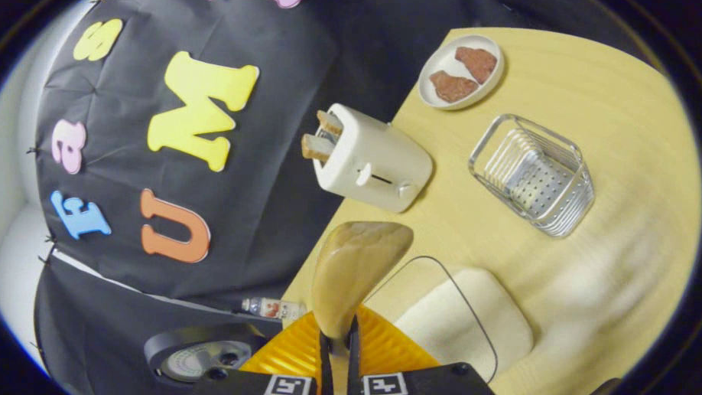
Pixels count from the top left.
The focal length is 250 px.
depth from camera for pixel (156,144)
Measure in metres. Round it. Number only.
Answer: 0.58
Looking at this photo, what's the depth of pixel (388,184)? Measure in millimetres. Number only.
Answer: 374
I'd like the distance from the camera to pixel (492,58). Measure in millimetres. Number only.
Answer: 296
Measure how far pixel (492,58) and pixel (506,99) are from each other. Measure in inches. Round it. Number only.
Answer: 4
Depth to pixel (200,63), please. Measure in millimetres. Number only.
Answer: 495
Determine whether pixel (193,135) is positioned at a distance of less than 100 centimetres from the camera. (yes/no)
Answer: Yes.
